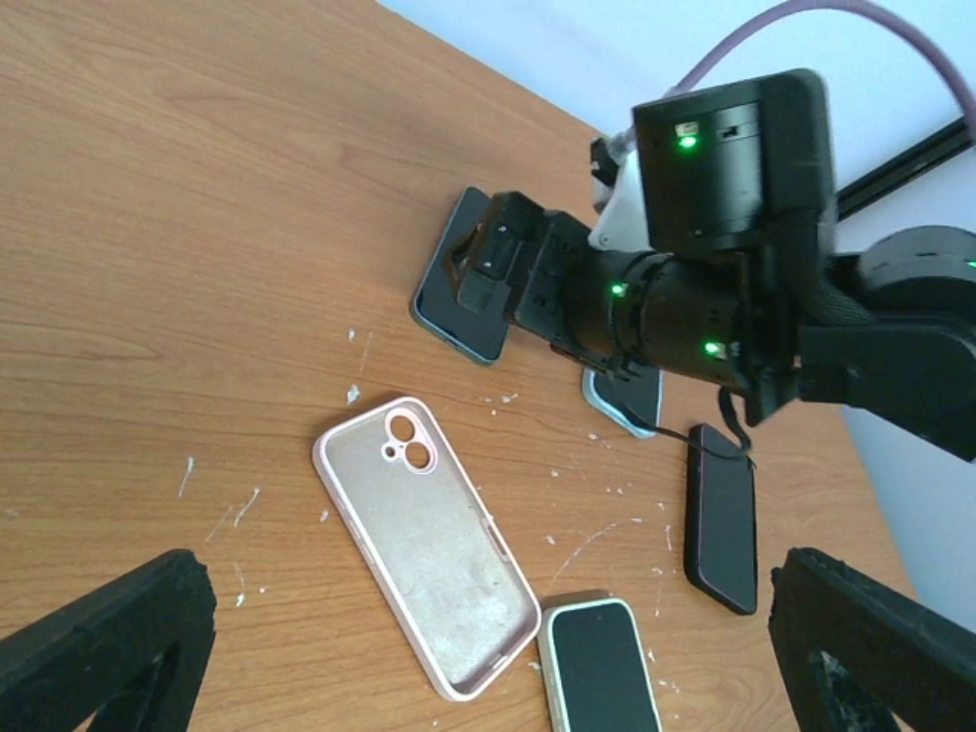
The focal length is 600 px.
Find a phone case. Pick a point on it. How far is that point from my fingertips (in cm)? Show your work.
Where the fingertips would meet: pixel (491, 586), depth ~ 9.5 cm
Phone case: pixel (452, 583), depth ~ 31.8 cm
Ahead = object depth - fingertip depth = 31.8 - 9.5 = 22.3 cm
Right of the fingertips ~ -1.8 cm
Down from the fingertips ~ 8.0 cm
Distance = sqrt(ahead**2 + right**2 + down**2) = sqrt(22.3**2 + (-1.8)**2 + 8.0**2) = 23.8 cm
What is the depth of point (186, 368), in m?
0.284
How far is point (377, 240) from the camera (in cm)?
39.5
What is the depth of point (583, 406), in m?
0.453
